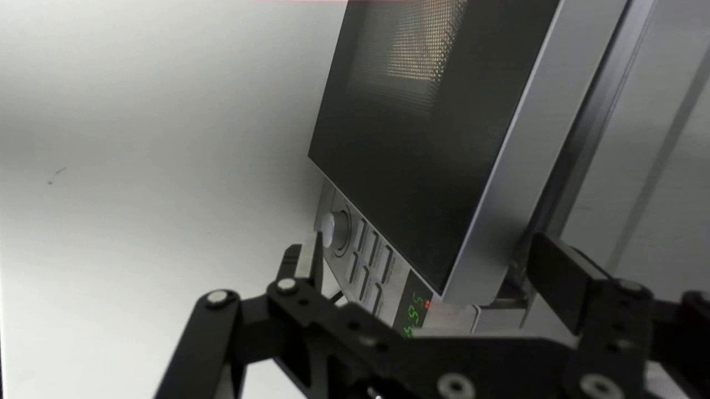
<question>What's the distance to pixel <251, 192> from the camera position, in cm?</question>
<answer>about 37.0 centimetres</answer>
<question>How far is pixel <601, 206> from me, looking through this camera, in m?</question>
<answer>about 0.157 metres</answer>
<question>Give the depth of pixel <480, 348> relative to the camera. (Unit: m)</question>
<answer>about 0.083 metres</answer>
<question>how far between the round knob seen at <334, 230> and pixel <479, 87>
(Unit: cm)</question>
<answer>about 17.3 centimetres</answer>
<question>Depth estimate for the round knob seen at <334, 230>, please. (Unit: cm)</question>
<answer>about 30.1 centimetres</answer>
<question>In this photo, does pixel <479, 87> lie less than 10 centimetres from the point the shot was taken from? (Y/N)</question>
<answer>N</answer>
